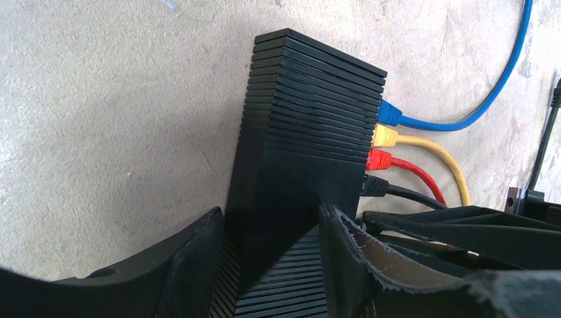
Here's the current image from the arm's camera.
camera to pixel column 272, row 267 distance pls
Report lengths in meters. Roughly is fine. ~0.14 meters
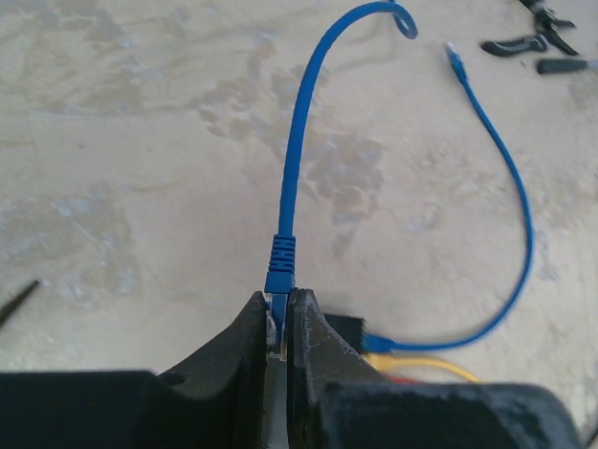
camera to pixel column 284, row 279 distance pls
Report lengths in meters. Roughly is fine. ~0.14 meters
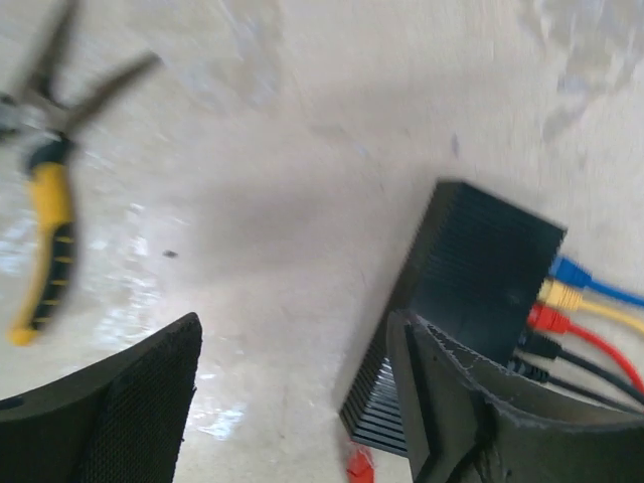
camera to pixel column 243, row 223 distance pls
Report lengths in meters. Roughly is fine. ~0.22 meters
